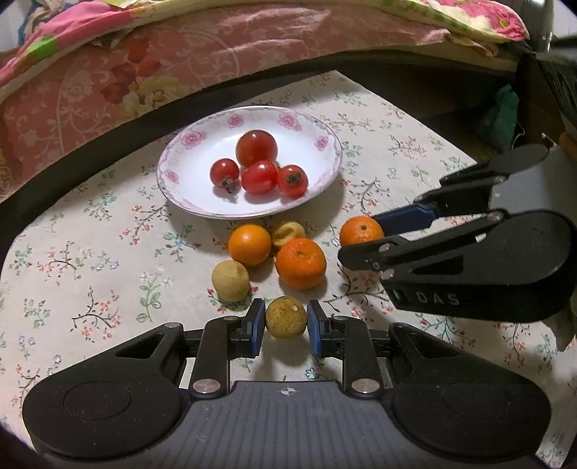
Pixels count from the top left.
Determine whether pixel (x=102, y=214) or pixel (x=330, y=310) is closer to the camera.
pixel (x=330, y=310)
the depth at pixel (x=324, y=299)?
197 mm
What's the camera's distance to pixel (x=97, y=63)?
202 mm
